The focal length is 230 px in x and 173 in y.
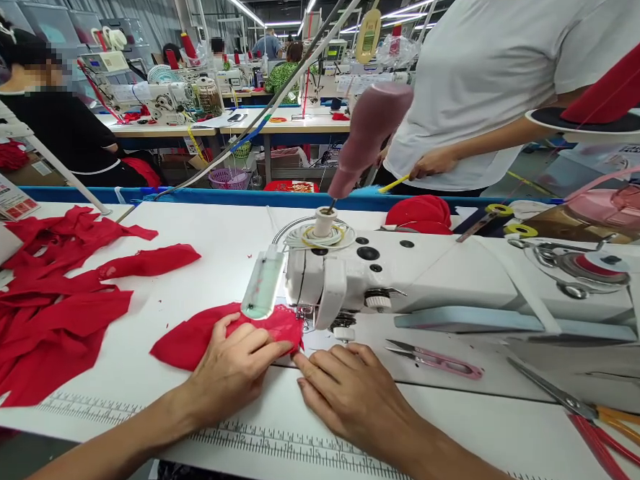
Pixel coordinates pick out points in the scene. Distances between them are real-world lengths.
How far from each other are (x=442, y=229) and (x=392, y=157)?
1.626 ft

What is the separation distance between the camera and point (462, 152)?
66.5 cm

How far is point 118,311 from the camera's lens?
29.2 centimetres

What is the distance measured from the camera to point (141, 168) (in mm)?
1104

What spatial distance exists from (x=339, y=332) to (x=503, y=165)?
32.42 inches

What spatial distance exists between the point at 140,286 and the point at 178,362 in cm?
18.4

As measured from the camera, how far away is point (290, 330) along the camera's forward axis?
0.33 meters

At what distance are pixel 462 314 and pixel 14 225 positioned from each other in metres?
0.85

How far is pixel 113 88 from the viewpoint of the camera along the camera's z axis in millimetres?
897

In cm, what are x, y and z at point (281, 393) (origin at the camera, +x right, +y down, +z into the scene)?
(-4.7, 24.1, 27.3)

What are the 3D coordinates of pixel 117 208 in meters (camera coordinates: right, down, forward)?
(-0.557, -0.118, 0.514)

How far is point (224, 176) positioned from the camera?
154.1 cm

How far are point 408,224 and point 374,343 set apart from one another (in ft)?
0.95

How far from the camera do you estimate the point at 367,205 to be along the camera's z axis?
2.259 feet

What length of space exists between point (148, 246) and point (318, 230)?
41.5 centimetres

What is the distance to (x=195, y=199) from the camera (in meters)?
0.64

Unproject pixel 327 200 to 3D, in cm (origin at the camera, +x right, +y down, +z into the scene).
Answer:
(1.7, -15.1, 67.4)

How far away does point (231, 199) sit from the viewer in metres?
0.65
